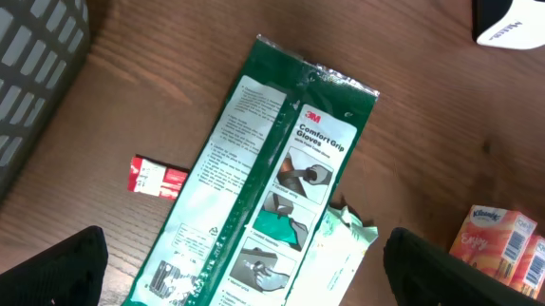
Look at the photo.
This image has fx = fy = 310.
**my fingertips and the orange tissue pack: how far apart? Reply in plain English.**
The orange tissue pack lies roughly 32.6 cm from the fingertips.

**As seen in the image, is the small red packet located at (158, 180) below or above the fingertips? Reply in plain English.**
In the image, the small red packet located at (158, 180) is above the fingertips.

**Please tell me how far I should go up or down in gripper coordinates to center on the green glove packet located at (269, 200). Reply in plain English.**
The gripper's vertical error to the green glove packet located at (269, 200), expressed in its own frame, is 11.1 cm down.

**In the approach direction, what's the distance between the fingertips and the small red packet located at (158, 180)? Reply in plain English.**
In the pointing direction, the distance still to close between the jaws and the small red packet located at (158, 180) is 18.2 cm.

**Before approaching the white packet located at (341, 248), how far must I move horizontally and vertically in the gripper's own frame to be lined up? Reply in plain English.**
In the gripper's own frame, pointing the fingers straight at the white packet located at (341, 248) calls for a shift of 9.4 cm to the right and 15.3 cm down.

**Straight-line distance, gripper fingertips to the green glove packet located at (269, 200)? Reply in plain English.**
The green glove packet located at (269, 200) sits 20.0 cm from the gripper's fingertips.

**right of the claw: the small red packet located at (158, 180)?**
no

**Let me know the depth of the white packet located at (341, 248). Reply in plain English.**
Relative to the camera, the white packet located at (341, 248) sits at a depth of 29.3 cm.

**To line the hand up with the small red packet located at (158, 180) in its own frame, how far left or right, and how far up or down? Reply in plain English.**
The sideways and vertical offset from the gripper's axis to the small red packet located at (158, 180) is 8.4 cm to the left and 10.1 cm down.

